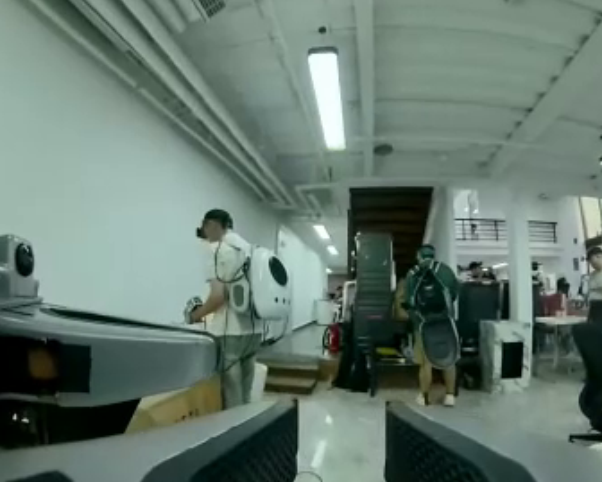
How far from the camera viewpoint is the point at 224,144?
2575 mm

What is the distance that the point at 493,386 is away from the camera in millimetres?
2218

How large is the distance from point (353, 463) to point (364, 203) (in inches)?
135.94

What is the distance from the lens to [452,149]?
292.8 cm

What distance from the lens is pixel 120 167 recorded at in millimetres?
1785

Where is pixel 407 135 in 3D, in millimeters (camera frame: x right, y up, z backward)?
(1149, 1199, -2792)

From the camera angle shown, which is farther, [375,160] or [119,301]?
[375,160]

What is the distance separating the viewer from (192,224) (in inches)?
100.83

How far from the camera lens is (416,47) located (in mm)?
1694

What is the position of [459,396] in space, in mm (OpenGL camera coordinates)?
(1613, -1605, -2223)

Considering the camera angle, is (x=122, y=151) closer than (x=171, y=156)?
Yes

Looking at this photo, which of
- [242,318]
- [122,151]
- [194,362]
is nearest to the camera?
[194,362]

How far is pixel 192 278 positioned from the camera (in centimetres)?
249.7

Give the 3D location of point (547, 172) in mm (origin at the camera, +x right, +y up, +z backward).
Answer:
(3393, 1066, -2872)

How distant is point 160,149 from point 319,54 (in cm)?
147.1

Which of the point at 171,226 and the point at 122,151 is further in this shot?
the point at 171,226

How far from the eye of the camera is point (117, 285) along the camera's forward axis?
1.695 m

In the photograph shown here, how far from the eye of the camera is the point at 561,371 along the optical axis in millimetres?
2398

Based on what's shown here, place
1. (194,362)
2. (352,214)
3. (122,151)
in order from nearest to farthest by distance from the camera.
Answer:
(194,362) < (122,151) < (352,214)

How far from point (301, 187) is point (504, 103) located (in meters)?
2.504

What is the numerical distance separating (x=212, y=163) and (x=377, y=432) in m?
3.013

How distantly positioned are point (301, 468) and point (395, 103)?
300.2 centimetres

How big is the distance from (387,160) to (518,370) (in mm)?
3015
